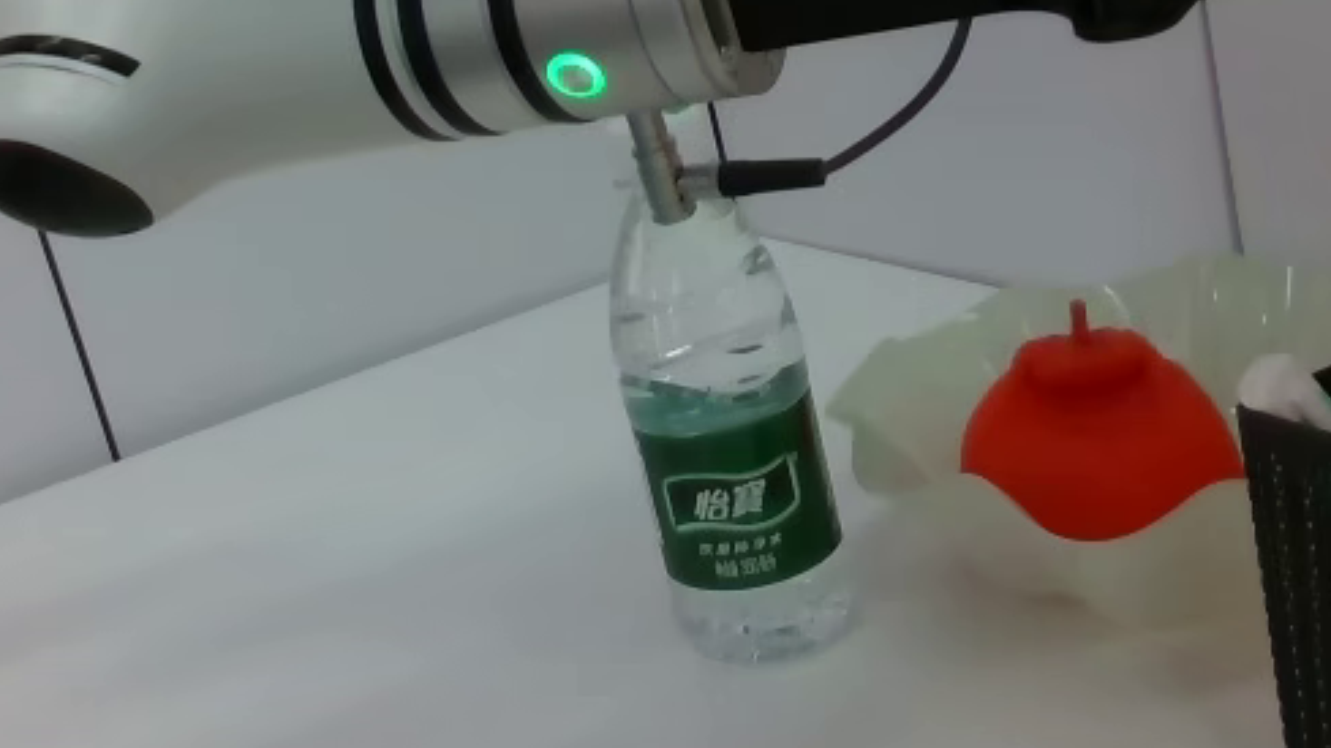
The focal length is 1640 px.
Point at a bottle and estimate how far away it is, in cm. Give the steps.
Position in the image: (706, 333)
Endpoints: (681, 221), (773, 658)
Span in pixels = √((773 − 681)² + (658 − 221)²) = 447 px
Real span ≈ 14.4 cm
Distance = focal length × real span ÷ span in pixels = 1640 × 14.4 ÷ 447 = 52.8 cm
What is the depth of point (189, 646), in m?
0.652
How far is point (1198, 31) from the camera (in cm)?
68.2
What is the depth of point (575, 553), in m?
0.647
